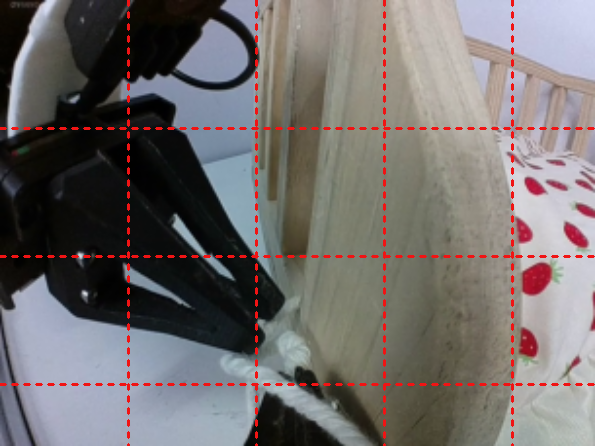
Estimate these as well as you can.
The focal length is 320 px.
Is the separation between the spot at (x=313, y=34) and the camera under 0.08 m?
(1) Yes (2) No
2
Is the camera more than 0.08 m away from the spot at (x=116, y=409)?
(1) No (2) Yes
2
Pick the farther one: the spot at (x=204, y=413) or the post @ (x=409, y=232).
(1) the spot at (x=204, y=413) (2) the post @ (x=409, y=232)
1
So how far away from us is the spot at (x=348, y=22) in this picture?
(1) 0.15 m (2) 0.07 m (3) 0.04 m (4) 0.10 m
2
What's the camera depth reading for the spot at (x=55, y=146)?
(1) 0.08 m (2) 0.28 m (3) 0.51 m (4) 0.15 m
1
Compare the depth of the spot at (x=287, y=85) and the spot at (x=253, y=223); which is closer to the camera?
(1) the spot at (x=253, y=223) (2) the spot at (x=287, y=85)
2
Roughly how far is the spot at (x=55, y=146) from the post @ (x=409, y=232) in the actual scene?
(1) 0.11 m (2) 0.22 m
1
